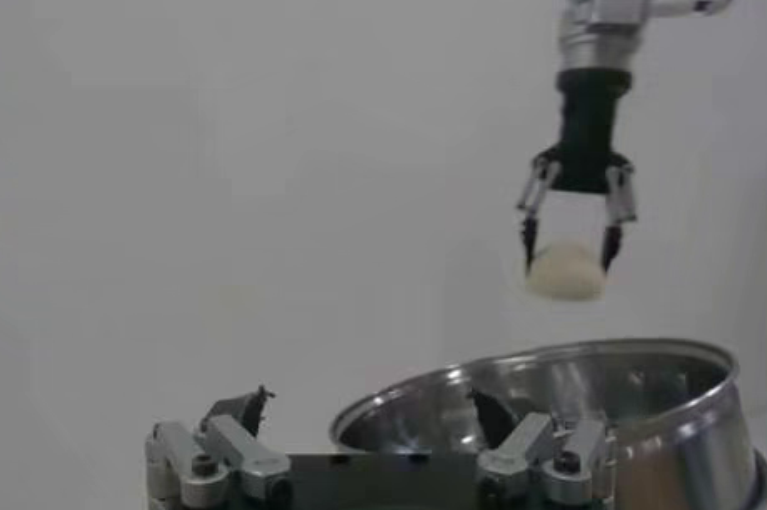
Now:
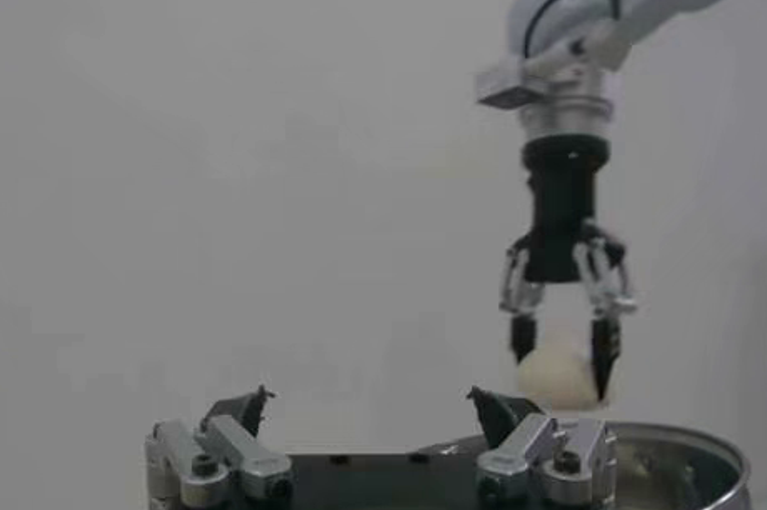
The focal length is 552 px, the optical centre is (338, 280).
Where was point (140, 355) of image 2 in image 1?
[147, 303]
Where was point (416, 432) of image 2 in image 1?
[420, 366]
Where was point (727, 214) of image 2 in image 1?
[726, 139]
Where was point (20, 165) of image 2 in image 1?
[13, 119]
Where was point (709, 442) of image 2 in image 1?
[701, 349]
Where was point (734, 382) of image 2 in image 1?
[730, 306]
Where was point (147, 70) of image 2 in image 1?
[133, 15]
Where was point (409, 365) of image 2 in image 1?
[411, 302]
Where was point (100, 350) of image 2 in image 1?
[108, 300]
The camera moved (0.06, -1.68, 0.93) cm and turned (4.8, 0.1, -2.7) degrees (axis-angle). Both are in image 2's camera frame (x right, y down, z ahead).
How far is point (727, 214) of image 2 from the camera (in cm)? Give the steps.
In image 1: (726, 139)
Lens distortion: small
Without the rotation = (726, 139) rotated by (-4.8, -0.1, 2.7) degrees = (723, 205)
Shift in y = 205 - 214 = -9 px, too small to triangulate
Depth by eye ≈ 87.3 cm
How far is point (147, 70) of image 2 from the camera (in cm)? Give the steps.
In image 1: (133, 15)
Lens distortion: small
Without the rotation = (133, 15) rotated by (-4.8, -0.1, 2.7) degrees = (151, 61)
Shift in y = 61 - 70 = -9 px, too small to triangulate
Depth by eye ≈ 64.5 cm
